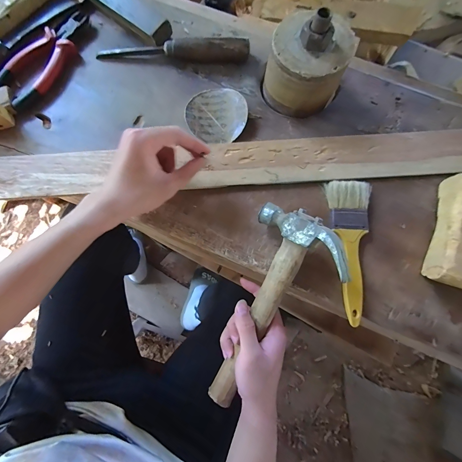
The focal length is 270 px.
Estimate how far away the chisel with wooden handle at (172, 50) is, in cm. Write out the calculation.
Opposite edges: (97, 53), (249, 53)
Real size across the view ≈ 23.1 cm
Size in the image = 249 - 97 = 152 px
Distance = focal length * real size / size in the image = 270 * 23.1 / 152 = 41.0 cm
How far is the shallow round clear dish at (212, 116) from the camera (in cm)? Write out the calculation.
Opposite edges: (184, 116), (248, 116)
Real size across the view ≈ 9.2 cm
Size in the image = 248 - 184 = 64 px
Distance = focal length * real size / size in the image = 270 * 9.2 / 64 = 38.8 cm
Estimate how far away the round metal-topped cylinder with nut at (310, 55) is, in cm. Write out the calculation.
Opposite edges: (330, 9), (279, 113)
Real size across the view ≈ 15.3 cm
Size in the image = sqrt((330 - 279)^2 + (113 - 9)^2) = 116 px
Distance = focal length * real size / size in the image = 270 * 15.3 / 116 = 35.6 cm
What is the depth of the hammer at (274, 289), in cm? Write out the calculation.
Opposite edges: (279, 207), (222, 407)
Real size across the view ≈ 26.2 cm
Size in the image = sqrt((279 - 222)^2 + (407 - 207)^2) = 208 px
Distance = focal length * real size / size in the image = 270 * 26.2 / 208 = 34.0 cm
